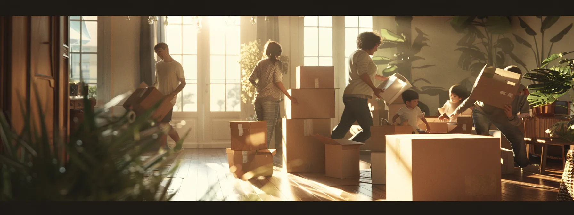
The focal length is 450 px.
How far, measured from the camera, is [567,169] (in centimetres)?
238

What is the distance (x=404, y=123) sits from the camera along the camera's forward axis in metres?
4.00

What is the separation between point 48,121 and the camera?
8.32 feet

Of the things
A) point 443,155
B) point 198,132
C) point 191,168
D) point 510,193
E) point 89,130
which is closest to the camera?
point 89,130

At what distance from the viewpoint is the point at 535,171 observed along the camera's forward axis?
3.81 m

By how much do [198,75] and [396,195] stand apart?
4.41m

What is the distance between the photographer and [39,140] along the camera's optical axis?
50cm

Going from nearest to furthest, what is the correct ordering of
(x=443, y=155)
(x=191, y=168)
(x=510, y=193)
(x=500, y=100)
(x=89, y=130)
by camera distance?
(x=89, y=130) → (x=443, y=155) → (x=510, y=193) → (x=500, y=100) → (x=191, y=168)

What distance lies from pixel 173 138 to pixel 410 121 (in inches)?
83.8

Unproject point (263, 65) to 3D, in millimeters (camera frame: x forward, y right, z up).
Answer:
(3891, -201, 367)

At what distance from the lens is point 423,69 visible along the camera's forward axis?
6633mm

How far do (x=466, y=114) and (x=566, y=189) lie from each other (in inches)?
103

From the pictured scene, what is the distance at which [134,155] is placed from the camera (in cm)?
52

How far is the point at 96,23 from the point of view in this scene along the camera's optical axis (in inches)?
237

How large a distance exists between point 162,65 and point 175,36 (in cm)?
257

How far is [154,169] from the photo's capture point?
21.8 inches

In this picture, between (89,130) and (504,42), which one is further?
(504,42)

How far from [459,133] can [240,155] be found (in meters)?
1.73

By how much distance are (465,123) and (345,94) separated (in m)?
1.02

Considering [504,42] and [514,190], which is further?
[504,42]

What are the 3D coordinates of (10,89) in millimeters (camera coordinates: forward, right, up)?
(1866, -1146, 75)

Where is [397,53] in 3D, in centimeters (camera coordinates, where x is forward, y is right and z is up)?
(649, 158, 77)

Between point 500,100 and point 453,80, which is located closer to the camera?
point 500,100
